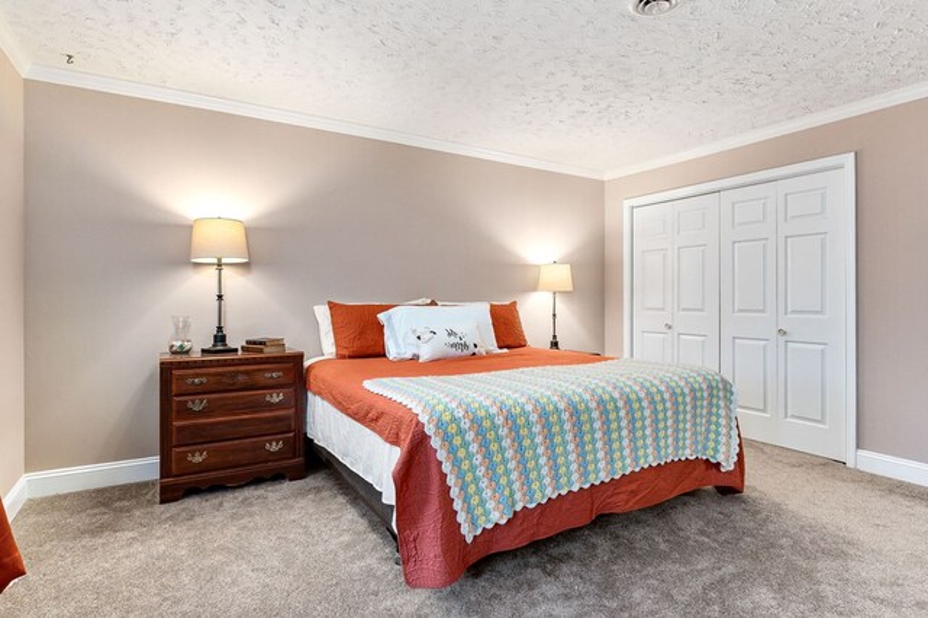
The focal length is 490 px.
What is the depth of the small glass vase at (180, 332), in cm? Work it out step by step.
Edges: (180, 315), (180, 354)
Real size ≈ 22.8 cm
Size in pixels = 354 − 315 = 39 px
Depth = focal length × real size ÷ size in pixels = 490 × 22.8 ÷ 39 = 286.5 cm
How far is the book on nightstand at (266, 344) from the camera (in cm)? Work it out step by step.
Edges: (240, 346), (285, 346)
Real size ≈ 27.2 cm
Size in pixels = 285 − 240 = 45 px
Depth = focal length × real size ÷ size in pixels = 490 × 27.2 ÷ 45 = 296.2 cm
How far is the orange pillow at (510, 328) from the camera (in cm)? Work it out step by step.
Edges: (502, 302), (513, 349)
Real size ≈ 36.6 cm
Size in pixels = √((513 − 502)² + (349 − 302)²) = 48 px
Depth = focal length × real size ÷ size in pixels = 490 × 36.6 ÷ 48 = 373.6 cm
